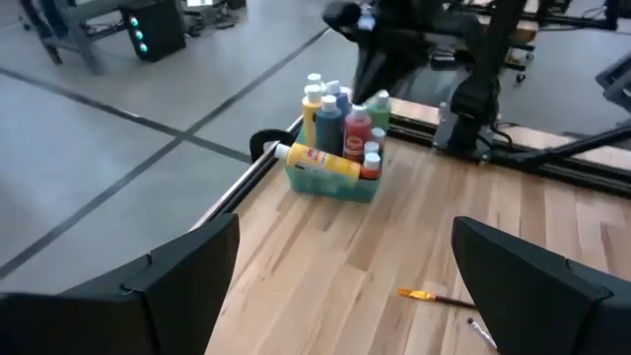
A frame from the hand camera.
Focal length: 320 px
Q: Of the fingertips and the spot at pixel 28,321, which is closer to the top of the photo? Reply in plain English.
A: The fingertips are nearer the top of the photo than the spot at pixel 28,321.
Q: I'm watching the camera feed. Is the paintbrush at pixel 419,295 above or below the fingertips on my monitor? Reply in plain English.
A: In the frame, the paintbrush at pixel 419,295 is below the fingertips.
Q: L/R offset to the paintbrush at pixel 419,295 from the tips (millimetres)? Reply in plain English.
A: In the left-right direction, the paintbrush at pixel 419,295 is displaced from the claw by 145 millimeters right.
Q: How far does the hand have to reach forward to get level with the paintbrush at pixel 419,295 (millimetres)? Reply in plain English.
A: Along where the gripper points, the separation between its tips and the paintbrush at pixel 419,295 is 303 millimeters.
